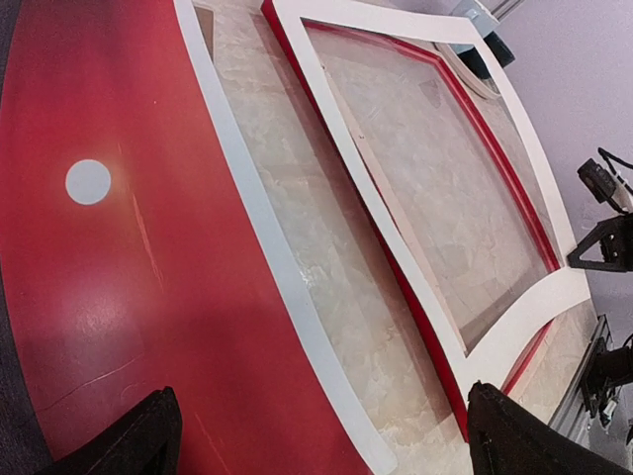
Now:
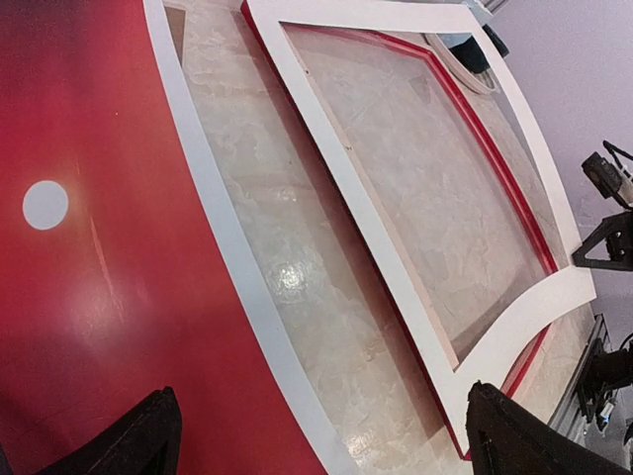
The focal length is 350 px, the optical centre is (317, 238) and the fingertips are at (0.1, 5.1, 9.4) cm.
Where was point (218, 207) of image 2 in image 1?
[251, 191]
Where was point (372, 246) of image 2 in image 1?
[386, 236]
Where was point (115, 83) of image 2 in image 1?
[151, 74]
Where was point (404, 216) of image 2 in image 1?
[417, 209]
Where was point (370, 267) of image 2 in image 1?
[384, 254]
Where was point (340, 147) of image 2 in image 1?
[353, 145]
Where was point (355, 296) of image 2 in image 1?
[375, 279]
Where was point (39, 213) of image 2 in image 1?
[81, 189]
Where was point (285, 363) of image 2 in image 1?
[314, 338]
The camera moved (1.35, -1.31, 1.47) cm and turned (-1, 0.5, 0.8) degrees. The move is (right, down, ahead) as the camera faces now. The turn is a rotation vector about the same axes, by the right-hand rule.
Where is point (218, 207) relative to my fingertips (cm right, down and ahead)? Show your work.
Same point in image 1: (251, 191)
Lens distortion: too large to triangulate
Depth: about 18.3 cm
Right of the camera = (x - centre x) * depth / focal length = (218 - 317) * 18.3 / 350 = -5.2 cm
Down from the camera = (y - centre y) * depth / focal length = (207 - 238) * 18.3 / 350 = -1.6 cm
From the fingertips = (right, down, depth) - fingertips = (-5.2, -1.6, 18.3) - (0.1, 5.1, 9.4) = (-5.3, -6.7, 8.9) cm
Would the fingertips close on that exact spot? no
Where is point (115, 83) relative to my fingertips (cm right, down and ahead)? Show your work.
Same point in image 1: (151, 74)
Lens distortion: too large to triangulate
Depth: about 17.5 cm
Right of the camera: about -12.4 cm
Down from the camera: about -9.4 cm
From the fingertips = (right, down, depth) - fingertips = (-12.4, -9.4, 17.5) - (0.1, 5.1, 9.4) = (-12.5, -14.5, 8.1) cm
Would the fingertips close on that exact spot? no
